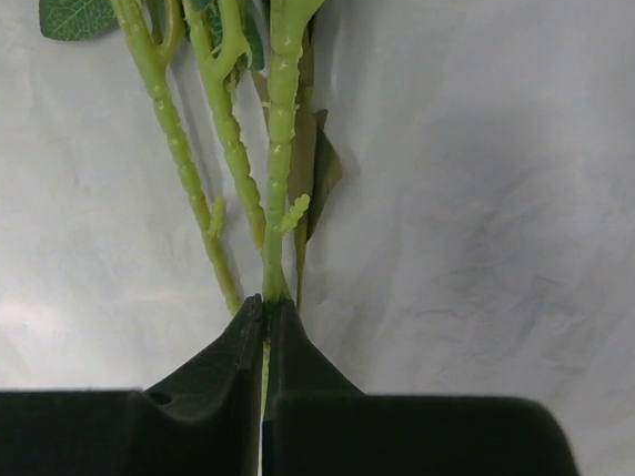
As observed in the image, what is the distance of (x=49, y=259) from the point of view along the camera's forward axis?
6.78 inches

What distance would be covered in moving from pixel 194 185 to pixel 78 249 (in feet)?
0.19

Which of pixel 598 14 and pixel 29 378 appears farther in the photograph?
pixel 29 378

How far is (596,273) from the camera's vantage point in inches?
5.71

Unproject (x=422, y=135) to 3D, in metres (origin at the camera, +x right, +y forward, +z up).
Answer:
(0.028, 0.134, 0.028)

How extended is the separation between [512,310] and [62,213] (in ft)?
0.50

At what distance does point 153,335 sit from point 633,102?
6.65 inches

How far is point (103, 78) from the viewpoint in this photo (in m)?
0.14

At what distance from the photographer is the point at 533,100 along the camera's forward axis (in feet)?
0.41

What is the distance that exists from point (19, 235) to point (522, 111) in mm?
170

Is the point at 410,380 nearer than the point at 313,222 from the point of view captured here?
No

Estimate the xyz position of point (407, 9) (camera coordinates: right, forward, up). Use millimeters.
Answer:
(22, 121, 56)

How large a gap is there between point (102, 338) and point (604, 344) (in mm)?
179

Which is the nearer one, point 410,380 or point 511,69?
point 511,69

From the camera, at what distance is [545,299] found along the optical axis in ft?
0.49

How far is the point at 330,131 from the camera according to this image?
136 millimetres

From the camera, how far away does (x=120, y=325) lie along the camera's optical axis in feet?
0.60

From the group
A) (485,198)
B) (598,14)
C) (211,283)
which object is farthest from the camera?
(211,283)

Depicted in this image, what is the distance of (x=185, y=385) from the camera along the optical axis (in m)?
0.08

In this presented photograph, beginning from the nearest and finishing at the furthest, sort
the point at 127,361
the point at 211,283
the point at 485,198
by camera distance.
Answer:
the point at 485,198 → the point at 211,283 → the point at 127,361

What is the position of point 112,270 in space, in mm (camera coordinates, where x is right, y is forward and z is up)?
(-75, 170, -12)

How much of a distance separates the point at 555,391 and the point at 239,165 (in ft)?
0.42

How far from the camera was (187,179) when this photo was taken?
145 mm
